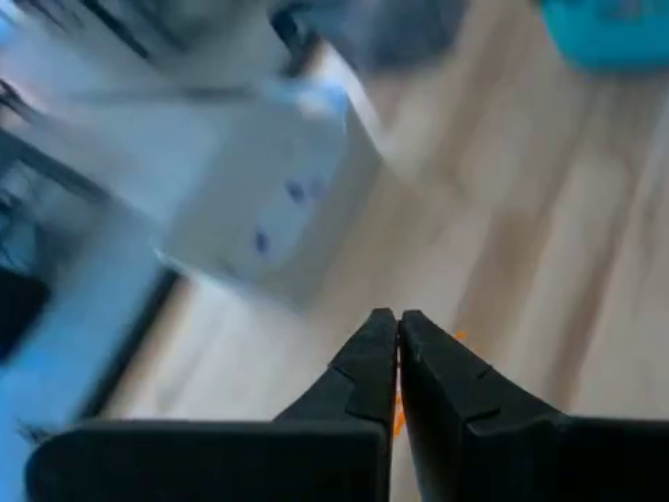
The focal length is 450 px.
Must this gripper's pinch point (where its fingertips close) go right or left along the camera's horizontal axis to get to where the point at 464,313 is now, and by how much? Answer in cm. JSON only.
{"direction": "right", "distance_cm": 7.6}

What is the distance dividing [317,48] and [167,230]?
1.085 feet

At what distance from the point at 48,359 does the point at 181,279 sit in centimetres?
243.3

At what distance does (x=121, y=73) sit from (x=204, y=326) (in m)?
4.13

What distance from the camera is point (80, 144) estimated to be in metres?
3.68

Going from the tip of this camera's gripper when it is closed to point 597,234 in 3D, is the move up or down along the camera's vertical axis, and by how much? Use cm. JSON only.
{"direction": "up", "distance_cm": 3.0}

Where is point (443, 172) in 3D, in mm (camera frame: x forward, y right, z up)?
(381, 94, 67)

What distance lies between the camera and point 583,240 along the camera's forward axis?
0.29 m

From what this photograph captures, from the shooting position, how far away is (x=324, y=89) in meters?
0.40

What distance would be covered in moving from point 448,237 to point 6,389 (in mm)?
3004

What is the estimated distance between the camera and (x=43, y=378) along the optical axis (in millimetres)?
2393

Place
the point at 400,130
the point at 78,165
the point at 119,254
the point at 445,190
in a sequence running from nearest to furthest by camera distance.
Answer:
the point at 445,190
the point at 400,130
the point at 119,254
the point at 78,165

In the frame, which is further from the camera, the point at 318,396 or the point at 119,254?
the point at 119,254

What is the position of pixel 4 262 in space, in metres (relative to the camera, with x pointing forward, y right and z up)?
(3.089, -2.183, -0.079)

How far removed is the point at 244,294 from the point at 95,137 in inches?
147.89

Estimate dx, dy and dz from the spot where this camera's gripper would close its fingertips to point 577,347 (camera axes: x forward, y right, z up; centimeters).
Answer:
(15.2, 12.9, -3.8)

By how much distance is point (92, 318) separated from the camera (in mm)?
2405

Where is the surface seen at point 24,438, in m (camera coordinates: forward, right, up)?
(2.227, -1.490, -0.904)

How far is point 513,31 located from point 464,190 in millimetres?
178

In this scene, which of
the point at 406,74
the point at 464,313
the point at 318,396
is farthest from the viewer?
the point at 406,74

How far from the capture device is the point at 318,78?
559mm

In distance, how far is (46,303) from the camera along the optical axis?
277.8 centimetres

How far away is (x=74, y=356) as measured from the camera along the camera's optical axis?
232.3 centimetres

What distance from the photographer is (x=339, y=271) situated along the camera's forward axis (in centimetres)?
39.3

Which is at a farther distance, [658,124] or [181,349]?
[181,349]

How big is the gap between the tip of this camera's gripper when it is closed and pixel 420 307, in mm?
230

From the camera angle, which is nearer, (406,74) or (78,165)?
(406,74)
